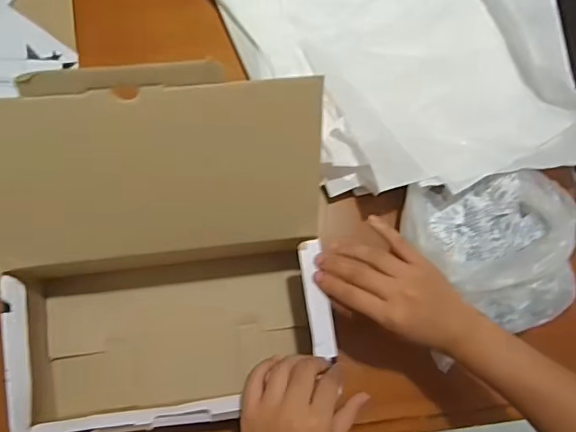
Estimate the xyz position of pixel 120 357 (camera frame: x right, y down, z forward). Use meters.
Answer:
(-0.175, 0.148, 0.489)

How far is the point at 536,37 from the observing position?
56.9 cm

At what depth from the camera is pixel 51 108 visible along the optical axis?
342 millimetres

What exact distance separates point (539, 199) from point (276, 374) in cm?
32.2

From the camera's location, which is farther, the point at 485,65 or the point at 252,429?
the point at 485,65

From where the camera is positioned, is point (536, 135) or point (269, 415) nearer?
point (269, 415)

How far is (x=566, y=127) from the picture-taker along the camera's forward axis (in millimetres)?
543

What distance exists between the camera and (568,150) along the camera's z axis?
0.532 metres

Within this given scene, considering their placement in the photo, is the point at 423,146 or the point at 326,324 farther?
the point at 423,146

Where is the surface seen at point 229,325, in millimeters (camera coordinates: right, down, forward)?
(-63, 119, 508)

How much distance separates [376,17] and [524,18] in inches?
6.46

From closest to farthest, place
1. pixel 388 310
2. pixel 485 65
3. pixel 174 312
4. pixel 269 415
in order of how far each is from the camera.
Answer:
pixel 269 415 < pixel 388 310 < pixel 174 312 < pixel 485 65

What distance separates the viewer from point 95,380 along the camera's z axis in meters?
0.480

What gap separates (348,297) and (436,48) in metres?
0.321

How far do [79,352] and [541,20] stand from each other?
0.617m

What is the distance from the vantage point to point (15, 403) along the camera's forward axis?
387 mm

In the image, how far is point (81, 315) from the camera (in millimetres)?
487

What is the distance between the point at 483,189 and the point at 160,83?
355mm

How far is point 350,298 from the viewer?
40.2 centimetres

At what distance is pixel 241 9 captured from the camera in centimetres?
55.4

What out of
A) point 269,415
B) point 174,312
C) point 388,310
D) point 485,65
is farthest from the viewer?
point 485,65

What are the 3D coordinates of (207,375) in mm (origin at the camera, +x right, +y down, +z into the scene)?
(-86, 170, 497)

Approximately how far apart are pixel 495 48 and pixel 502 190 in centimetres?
16.9
